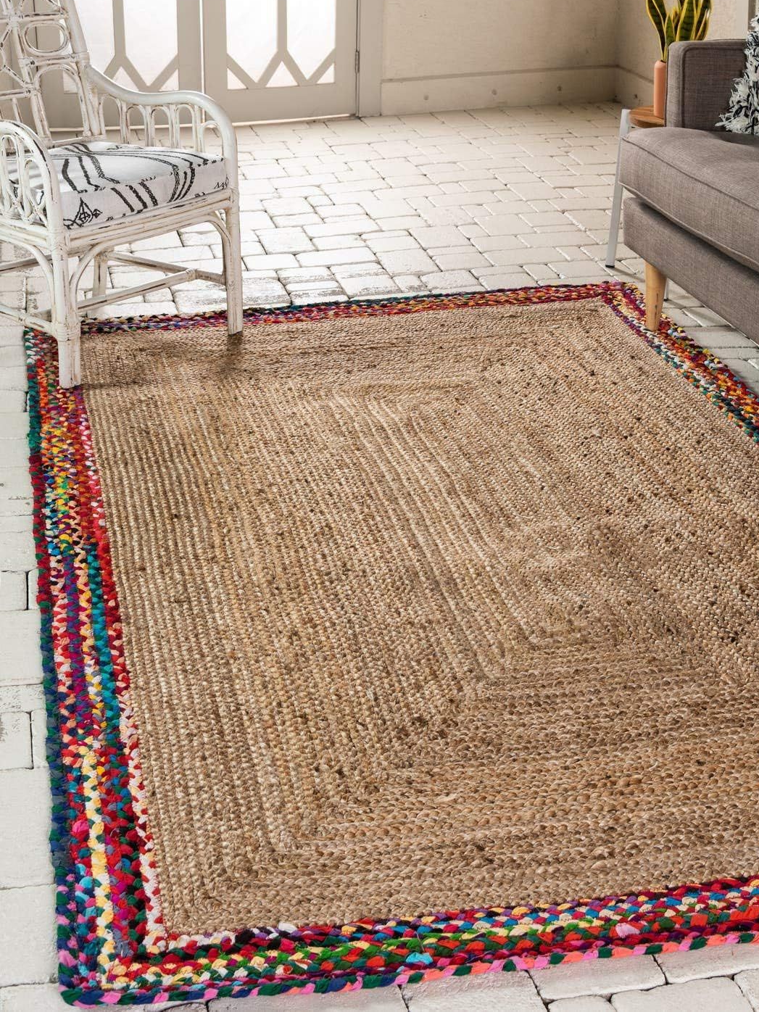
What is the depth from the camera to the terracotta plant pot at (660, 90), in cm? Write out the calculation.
Opposite edges: (660, 60), (658, 118)
Physical span parallel to the image plane ≈ 19.4 cm
Span in the image = √((660 − 658)² + (118 − 60)²) = 58 px
Focal length ≈ 1200 px
Distance from the camera = focal length × physical span ÷ span in the image = 1200 × 19.4 ÷ 58 = 401.4 cm
